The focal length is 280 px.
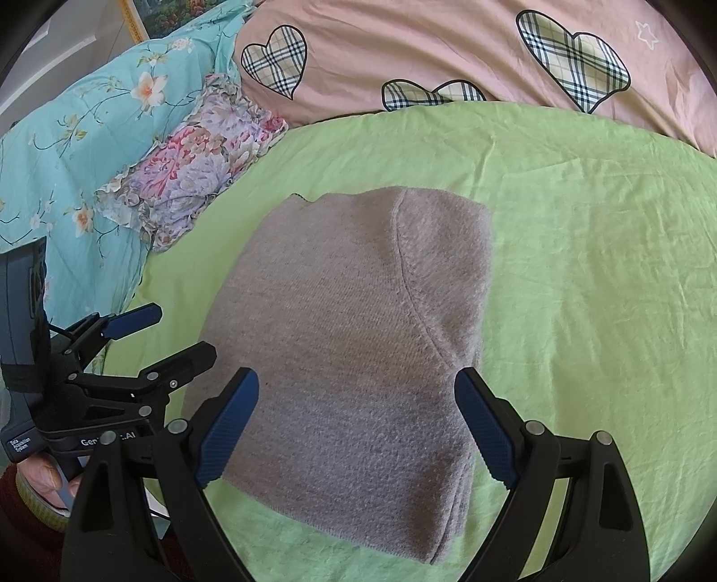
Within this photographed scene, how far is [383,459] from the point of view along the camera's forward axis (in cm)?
13.0

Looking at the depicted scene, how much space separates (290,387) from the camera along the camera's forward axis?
0.16 meters

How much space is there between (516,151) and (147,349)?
0.59 m

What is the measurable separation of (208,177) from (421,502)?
66.7 centimetres

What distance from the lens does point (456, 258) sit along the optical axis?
0.19 meters

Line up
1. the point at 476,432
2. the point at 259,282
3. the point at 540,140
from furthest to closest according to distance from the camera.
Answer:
the point at 540,140 → the point at 259,282 → the point at 476,432

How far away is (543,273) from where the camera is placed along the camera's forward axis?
0.21 meters

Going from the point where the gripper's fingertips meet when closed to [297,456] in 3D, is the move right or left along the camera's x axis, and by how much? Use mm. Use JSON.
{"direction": "left", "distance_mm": 37}

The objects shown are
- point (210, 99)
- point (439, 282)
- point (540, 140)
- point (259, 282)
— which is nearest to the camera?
point (439, 282)

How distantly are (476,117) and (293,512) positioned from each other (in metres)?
0.54

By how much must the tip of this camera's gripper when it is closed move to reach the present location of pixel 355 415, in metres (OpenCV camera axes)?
(-0.001, 0.029, 0.013)

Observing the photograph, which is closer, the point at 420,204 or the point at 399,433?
the point at 399,433

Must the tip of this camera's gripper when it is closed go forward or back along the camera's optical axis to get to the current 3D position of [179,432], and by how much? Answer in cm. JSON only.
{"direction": "back", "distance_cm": 6.7}

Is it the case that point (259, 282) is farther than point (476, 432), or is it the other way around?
point (259, 282)

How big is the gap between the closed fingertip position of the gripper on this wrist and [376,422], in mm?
33

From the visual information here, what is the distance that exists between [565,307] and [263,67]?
0.73 m

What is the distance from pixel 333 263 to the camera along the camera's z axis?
21.7 cm

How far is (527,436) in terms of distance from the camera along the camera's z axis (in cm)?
6.2

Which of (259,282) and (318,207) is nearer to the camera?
(259,282)

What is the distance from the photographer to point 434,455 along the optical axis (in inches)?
4.70

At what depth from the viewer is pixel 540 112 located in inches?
11.89

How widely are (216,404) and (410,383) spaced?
0.10 meters

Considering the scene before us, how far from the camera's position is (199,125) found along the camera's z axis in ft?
1.57

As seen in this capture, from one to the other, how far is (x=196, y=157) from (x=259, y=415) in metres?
0.59

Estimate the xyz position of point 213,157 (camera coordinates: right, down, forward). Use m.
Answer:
(-0.328, -0.319, 0.514)

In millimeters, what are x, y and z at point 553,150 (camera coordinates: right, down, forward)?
(280, -209, 276)

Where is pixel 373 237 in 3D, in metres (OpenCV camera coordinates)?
(0.014, -0.049, 0.228)
